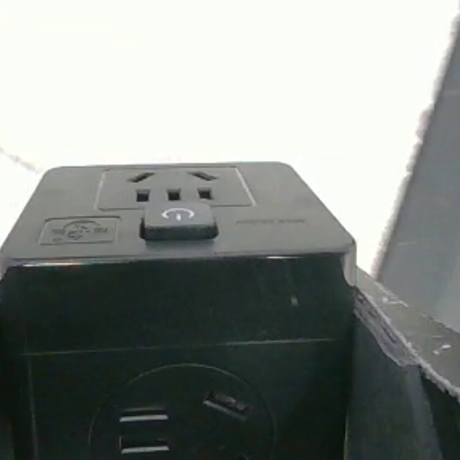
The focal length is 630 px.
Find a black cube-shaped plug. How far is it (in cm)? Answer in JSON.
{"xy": [175, 302], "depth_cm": 10.0}
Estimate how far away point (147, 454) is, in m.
0.105
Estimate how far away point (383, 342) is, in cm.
9.4
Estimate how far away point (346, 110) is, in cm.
32.5
